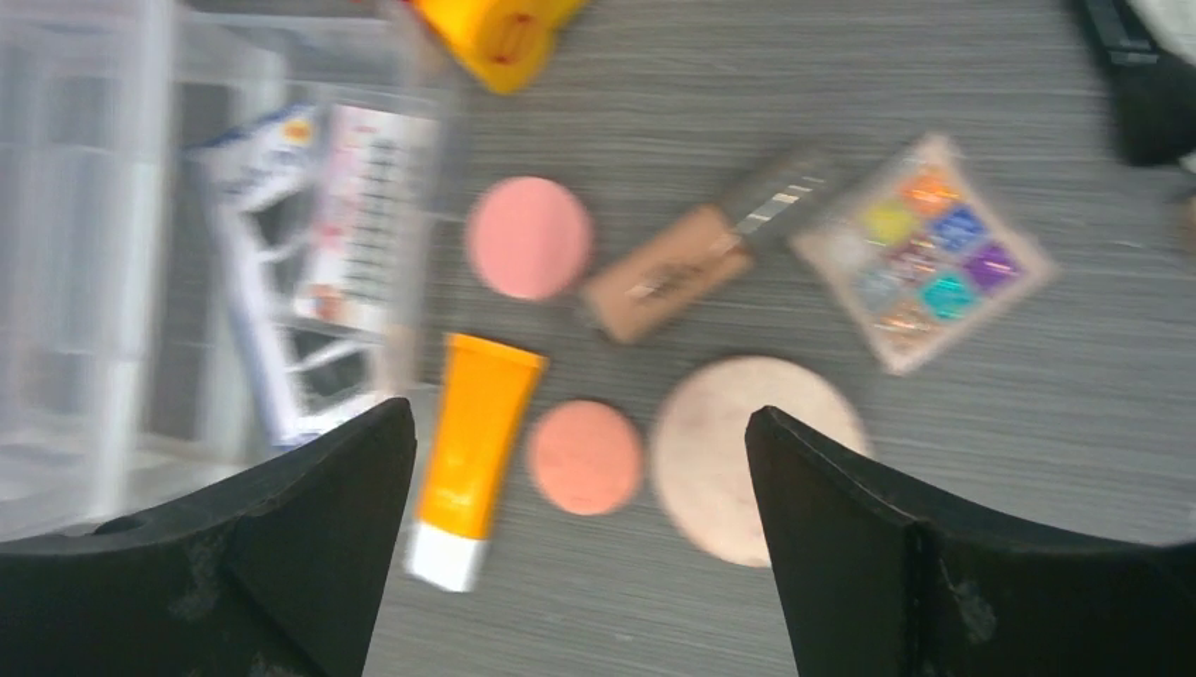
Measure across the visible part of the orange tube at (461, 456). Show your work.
Real size: about 11.9 cm
Edge pixels: (422, 579), (499, 343)
Apparent size = sqrt((499 - 422)^2 + (579 - 343)^2) = 248 px
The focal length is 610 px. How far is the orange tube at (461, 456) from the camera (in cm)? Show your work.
Distance from the camera = focal length * real size / apparent size = 610 * 11.9 / 248 = 29.3 cm
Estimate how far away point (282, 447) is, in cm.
31.2
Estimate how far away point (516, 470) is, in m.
0.29
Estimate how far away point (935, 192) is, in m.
0.24
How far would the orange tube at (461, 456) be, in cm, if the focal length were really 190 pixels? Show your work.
Distance from the camera = focal length * real size / apparent size = 190 * 11.9 / 248 = 9.1 cm
